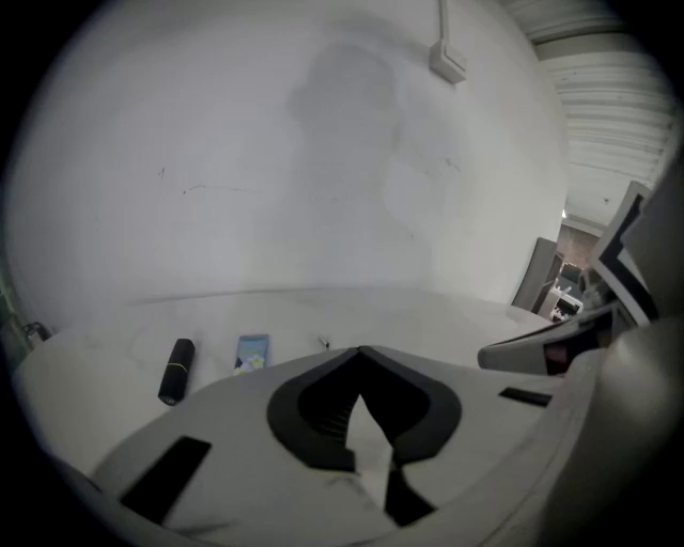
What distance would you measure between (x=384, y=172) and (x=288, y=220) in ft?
0.628

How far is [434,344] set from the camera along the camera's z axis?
214mm

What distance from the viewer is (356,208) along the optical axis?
277mm

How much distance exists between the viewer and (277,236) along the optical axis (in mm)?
251

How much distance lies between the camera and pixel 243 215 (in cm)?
22.1

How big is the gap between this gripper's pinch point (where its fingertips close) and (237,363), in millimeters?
134

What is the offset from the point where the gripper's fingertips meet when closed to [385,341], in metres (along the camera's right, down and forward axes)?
(0.041, 0.047, 0.102)

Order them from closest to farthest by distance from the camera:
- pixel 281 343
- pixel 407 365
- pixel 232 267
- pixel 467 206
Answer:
pixel 407 365 → pixel 281 343 → pixel 232 267 → pixel 467 206

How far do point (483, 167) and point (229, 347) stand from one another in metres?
0.651

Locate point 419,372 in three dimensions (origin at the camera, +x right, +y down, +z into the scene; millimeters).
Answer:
(34, 51, 68)

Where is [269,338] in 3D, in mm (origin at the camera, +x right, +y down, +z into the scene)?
(-102, 87, 183)

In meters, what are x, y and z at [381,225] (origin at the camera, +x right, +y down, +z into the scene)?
(0.060, -0.085, 0.303)

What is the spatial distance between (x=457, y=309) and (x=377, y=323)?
222 millimetres

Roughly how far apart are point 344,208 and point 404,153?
0.162m

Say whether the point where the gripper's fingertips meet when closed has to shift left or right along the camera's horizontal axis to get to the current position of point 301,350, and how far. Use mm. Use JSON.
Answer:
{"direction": "left", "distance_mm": 65}

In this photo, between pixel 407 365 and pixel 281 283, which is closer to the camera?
pixel 407 365

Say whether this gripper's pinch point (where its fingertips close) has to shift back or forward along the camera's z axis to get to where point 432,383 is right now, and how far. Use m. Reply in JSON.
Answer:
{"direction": "back", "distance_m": 0.052}

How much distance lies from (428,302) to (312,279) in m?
0.252

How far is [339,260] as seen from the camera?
301 millimetres

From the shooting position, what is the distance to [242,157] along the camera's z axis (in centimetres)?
18.8

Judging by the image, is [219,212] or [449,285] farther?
[449,285]

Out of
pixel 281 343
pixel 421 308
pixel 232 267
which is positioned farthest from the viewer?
pixel 421 308

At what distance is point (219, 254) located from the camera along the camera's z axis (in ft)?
0.741

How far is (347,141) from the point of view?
226 millimetres

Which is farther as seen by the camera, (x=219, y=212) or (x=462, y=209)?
(x=462, y=209)

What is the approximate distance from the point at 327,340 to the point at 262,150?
0.965 feet

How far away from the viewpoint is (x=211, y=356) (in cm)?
13.7
